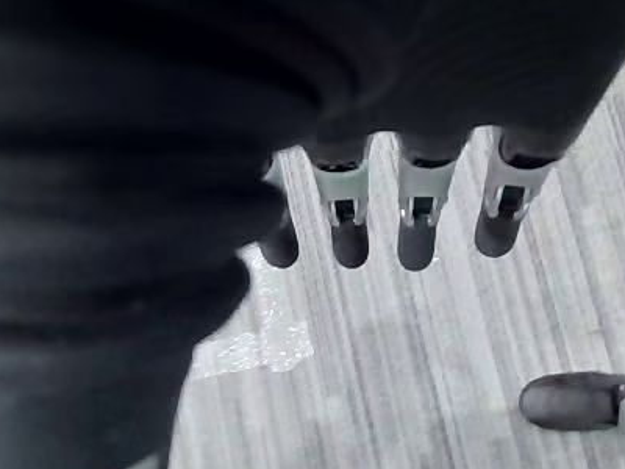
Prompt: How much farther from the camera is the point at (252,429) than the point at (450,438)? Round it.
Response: 13 cm

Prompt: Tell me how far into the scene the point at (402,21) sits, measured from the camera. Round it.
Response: 7 cm

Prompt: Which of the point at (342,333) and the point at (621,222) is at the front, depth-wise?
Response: the point at (621,222)

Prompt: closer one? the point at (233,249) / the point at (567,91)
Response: the point at (233,249)

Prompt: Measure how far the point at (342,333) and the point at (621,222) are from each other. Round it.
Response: 37 cm

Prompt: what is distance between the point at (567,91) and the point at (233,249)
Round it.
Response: 7 cm

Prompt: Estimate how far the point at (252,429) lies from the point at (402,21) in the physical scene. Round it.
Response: 72 cm

